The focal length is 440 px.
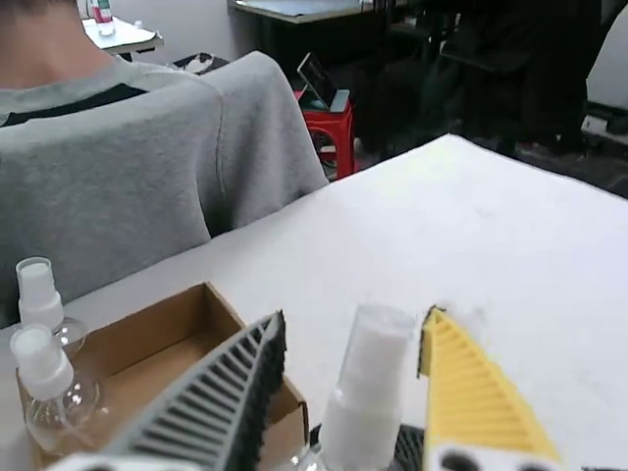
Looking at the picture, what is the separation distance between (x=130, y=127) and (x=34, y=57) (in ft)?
0.474

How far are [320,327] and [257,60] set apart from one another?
1.119ft

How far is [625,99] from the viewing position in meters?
2.086

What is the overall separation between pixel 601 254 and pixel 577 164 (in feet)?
5.731

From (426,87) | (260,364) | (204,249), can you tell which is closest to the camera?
(260,364)

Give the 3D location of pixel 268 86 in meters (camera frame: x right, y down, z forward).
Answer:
(-0.060, -0.191, 0.565)

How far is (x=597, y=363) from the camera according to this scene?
410 millimetres

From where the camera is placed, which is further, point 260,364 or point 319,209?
point 319,209

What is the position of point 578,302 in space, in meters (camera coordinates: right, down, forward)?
(0.277, 0.069, 0.468)

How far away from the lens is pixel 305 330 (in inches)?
18.26

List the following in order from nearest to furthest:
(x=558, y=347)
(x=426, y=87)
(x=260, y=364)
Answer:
(x=260, y=364), (x=558, y=347), (x=426, y=87)

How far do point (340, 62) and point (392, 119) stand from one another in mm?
640

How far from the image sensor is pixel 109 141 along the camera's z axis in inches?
18.68

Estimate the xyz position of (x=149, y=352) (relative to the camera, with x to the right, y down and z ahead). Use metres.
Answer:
(-0.165, 0.115, 0.443)

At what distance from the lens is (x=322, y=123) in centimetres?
176.5

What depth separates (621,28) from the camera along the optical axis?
6.521 feet

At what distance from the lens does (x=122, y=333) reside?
0.419 m

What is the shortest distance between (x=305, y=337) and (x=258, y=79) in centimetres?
32.0

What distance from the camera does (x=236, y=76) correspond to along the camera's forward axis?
0.543 m

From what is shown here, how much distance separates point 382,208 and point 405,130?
1.514 metres

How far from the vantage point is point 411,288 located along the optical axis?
49.9 centimetres

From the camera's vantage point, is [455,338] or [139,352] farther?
[139,352]
